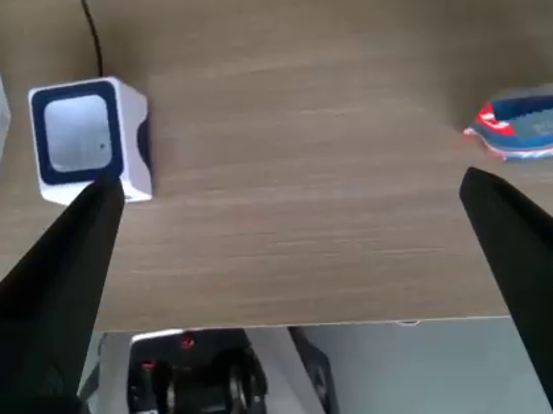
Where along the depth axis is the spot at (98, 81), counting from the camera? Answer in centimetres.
38.9 centimetres or so.
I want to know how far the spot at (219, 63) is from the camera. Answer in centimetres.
Roughly 44.9 centimetres from the viewpoint.
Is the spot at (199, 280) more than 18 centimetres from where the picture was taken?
Yes.
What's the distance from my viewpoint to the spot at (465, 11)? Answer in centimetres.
Somewhere near 42.9 centimetres.
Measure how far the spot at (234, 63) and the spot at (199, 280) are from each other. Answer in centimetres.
Straight line: 22.5 centimetres.
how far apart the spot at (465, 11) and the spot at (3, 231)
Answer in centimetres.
Approximately 53.0 centimetres.
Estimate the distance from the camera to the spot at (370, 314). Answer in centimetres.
I'd estimate 41.5 centimetres.
